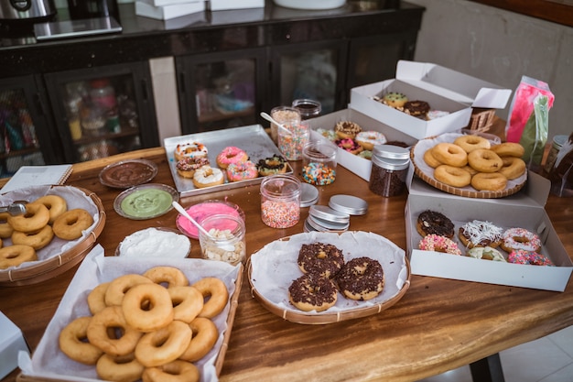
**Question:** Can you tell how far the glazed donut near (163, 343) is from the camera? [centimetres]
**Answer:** It's about 95.4 centimetres away.

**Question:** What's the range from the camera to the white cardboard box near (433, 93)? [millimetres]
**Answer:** Approximately 1638 millimetres.

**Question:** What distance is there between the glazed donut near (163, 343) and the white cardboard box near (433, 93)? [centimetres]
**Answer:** Somewhere around 100.3 centimetres.

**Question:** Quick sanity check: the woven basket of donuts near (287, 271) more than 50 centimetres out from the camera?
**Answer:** yes

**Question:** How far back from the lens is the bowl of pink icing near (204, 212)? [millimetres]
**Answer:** About 1259 millimetres.

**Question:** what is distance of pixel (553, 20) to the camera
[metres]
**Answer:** Pixel (553, 20) sits about 1.745 metres away.

